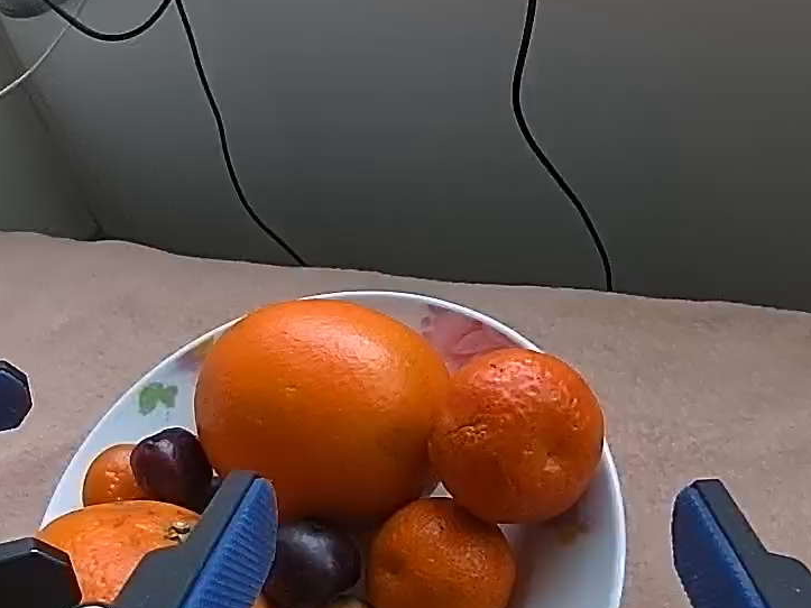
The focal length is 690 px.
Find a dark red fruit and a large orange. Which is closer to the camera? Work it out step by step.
Dark red fruit: pixel (168, 462), depth ~ 17.7 cm
Large orange: pixel (517, 432), depth ~ 14.7 cm
Compare the depths: 14.7 < 17.7
Answer: large orange
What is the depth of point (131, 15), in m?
0.40
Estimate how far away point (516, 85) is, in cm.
32.7
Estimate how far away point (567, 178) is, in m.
0.39
